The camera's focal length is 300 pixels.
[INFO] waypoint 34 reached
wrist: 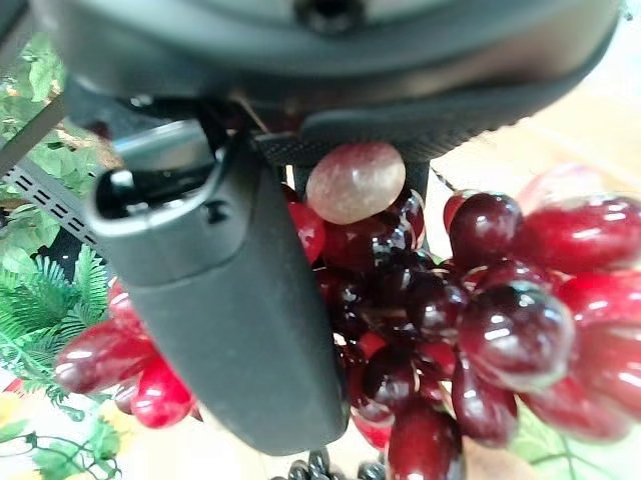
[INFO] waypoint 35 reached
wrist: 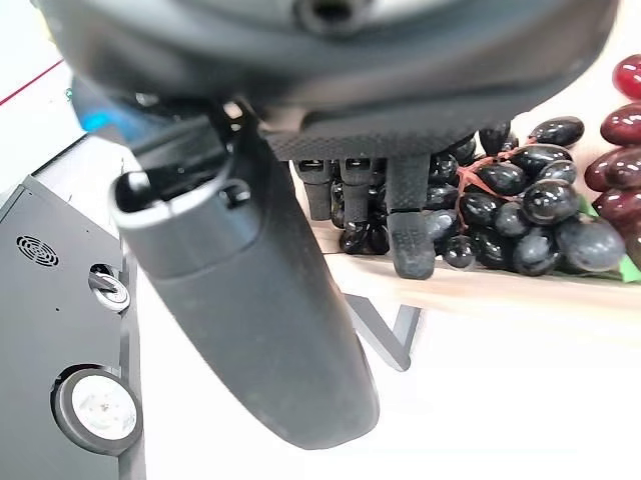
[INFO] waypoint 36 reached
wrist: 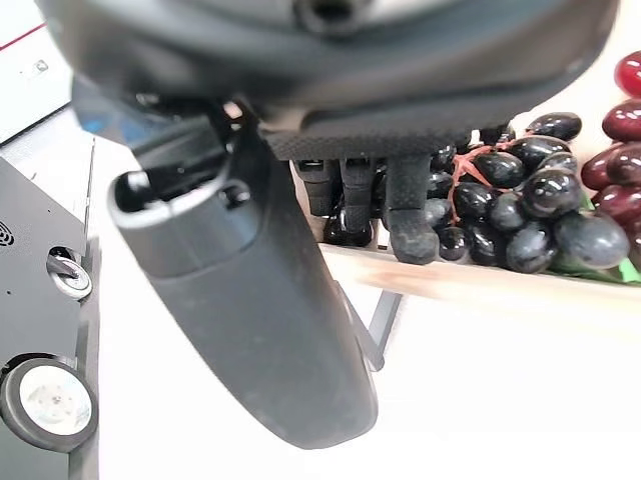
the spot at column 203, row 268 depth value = 54 mm
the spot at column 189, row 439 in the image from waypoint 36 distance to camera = 540 mm
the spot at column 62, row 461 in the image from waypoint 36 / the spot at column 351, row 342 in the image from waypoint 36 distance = 703 mm
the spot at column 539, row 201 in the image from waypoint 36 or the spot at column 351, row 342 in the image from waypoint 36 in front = The spot at column 351, row 342 in the image from waypoint 36
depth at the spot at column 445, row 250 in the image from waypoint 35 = 153 mm
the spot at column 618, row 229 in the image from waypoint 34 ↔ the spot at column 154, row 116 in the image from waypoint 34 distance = 105 mm
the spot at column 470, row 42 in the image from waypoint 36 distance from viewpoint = 40 mm
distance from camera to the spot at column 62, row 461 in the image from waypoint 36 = 507 mm
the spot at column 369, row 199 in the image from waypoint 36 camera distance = 144 mm
